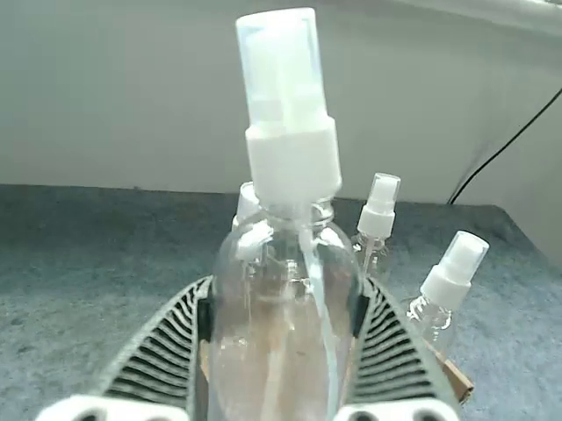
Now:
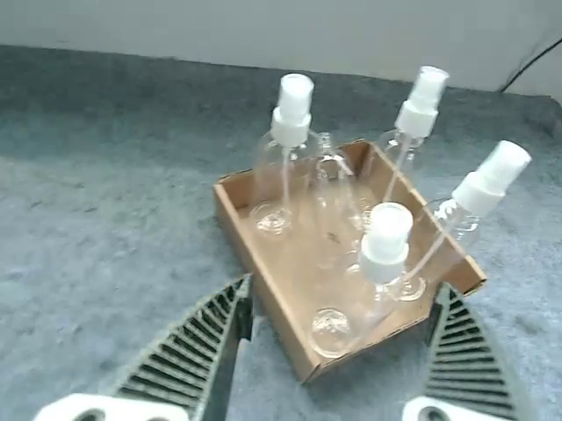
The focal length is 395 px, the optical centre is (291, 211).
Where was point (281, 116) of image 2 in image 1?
[238, 221]
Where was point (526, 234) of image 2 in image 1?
[503, 336]
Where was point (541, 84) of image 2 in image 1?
[485, 195]
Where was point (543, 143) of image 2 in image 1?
[497, 246]
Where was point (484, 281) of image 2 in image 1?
[471, 389]
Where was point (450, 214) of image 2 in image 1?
[420, 312]
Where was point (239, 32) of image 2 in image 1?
[203, 159]
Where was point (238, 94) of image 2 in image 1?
[202, 214]
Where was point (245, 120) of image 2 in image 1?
[209, 238]
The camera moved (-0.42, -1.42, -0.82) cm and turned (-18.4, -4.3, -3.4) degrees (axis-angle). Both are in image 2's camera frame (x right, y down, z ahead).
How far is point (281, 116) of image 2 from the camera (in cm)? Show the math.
Same point in image 1: (238, 221)
Lens distortion: small
Corrected for the turn = (238, 221) rotated by (18.4, 4.3, 3.4) degrees = (270, 89)
Parallax in y = 89 - 116 = -27 px
Pixels from centre = 89 - 211 = -122 px
Depth = (focal length * move down - pixels from centre * move ahead) / parallax = (395 * (-1.42) - (-122) * (-0.82)) / (-27) = (-560.9 - 100.04) / (-27) = -660.94 / (-27) = 24.5 cm
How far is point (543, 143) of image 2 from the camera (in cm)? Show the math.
Same point in image 1: (497, 246)
Lens distortion: small
Corrected for the turn = (497, 246) rotated by (18.4, 4.3, 3.4) degrees = (542, 130)
Parallax in y = 130 - 143 = -13 px
Pixels from centre = 130 - 211 = -81 px
Depth = (focal length * move down - pixels from centre * move ahead) / parallax = (395 * (-1.42) - (-81) * (-0.82)) / (-13) = (-560.9 - 66.42) / (-13) = -627.32 / (-13) = 48.3 cm
